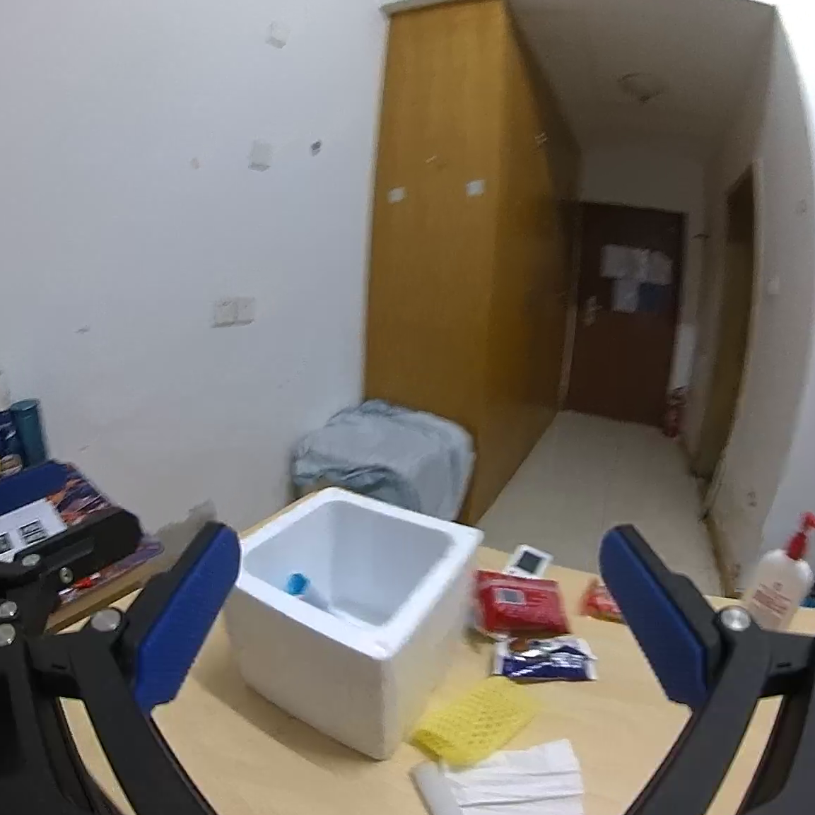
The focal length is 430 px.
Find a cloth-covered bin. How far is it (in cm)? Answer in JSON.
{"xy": [382, 457], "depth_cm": 154.3}
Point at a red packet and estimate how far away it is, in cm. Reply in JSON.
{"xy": [517, 601], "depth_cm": 43.8}
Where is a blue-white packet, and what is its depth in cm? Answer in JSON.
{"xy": [544, 655], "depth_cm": 39.3}
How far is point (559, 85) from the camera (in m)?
2.223
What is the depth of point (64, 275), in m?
0.750
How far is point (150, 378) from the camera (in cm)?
104.9
